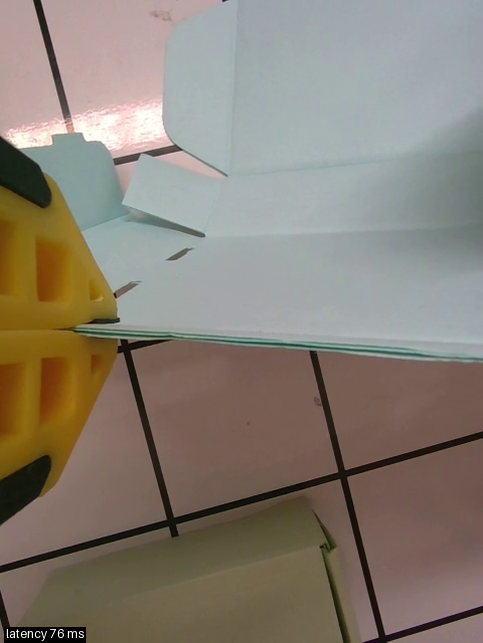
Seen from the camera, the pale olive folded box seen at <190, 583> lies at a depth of 18.1 centimetres.
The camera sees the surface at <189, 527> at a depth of 22.0 centimetres.
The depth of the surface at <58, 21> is 21.2 centimetres.
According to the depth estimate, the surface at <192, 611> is 18.0 centimetres from the camera.
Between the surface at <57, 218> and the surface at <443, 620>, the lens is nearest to the surface at <57, 218>.
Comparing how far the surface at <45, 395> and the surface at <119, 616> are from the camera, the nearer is the surface at <45, 395>.
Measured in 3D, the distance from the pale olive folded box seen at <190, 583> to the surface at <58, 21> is 29.3 centimetres.
